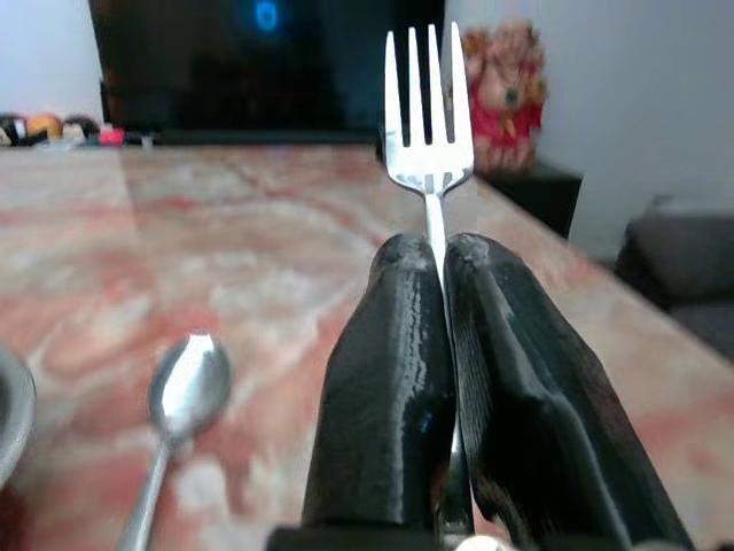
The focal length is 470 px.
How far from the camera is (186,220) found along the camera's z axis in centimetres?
50.5

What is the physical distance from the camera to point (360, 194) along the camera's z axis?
0.61 meters

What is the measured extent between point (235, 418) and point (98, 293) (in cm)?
19.0

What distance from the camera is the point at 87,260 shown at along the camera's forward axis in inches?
16.08

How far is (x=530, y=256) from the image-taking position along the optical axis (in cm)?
44.3

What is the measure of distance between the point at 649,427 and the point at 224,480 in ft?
0.71

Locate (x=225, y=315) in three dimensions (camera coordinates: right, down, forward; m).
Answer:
(-0.101, 0.034, 0.330)

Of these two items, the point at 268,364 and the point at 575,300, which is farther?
the point at 575,300

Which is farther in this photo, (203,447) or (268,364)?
(268,364)

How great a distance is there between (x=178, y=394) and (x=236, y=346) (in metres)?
0.07

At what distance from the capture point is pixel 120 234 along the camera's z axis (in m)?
0.47

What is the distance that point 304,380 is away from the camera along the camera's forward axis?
267 millimetres

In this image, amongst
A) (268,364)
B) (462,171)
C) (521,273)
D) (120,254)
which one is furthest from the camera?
(120,254)

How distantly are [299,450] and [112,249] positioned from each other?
12.30 inches

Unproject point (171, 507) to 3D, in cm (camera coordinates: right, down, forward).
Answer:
(-8.2, 10.1, 19.2)

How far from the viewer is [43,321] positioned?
0.32 metres

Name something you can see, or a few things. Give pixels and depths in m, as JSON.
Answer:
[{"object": "fork", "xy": [428, 148], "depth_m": 0.126}]

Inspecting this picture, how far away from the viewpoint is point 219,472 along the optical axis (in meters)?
0.21
